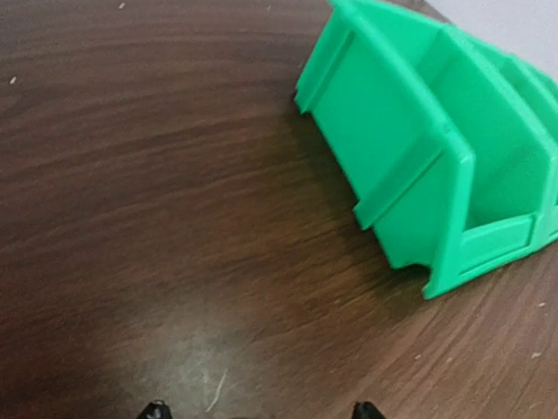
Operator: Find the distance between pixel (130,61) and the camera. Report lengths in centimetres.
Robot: 22.2 cm
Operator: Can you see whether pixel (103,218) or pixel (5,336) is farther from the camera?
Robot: pixel (103,218)
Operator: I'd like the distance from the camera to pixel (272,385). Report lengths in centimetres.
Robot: 14.1 cm
